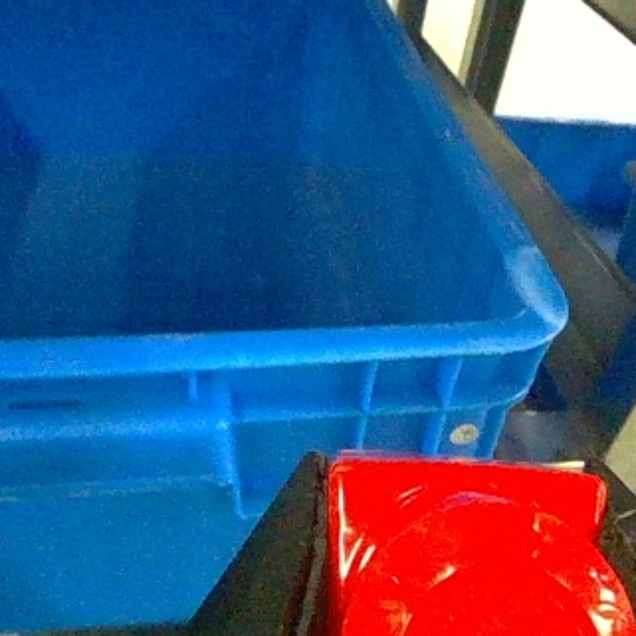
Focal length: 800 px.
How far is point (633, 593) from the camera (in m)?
0.076
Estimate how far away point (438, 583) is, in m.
0.068
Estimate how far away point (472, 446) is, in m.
0.274
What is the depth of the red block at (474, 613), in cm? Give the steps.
True size ≈ 2.8 cm
Edge pixels: (327, 609), (634, 619)
Size in pixels = √((634 - 327)² + (619 - 609)²) = 307 px
Distance = focal length · true size / size in pixels = 800 · 2.8 / 307 = 7.3 cm
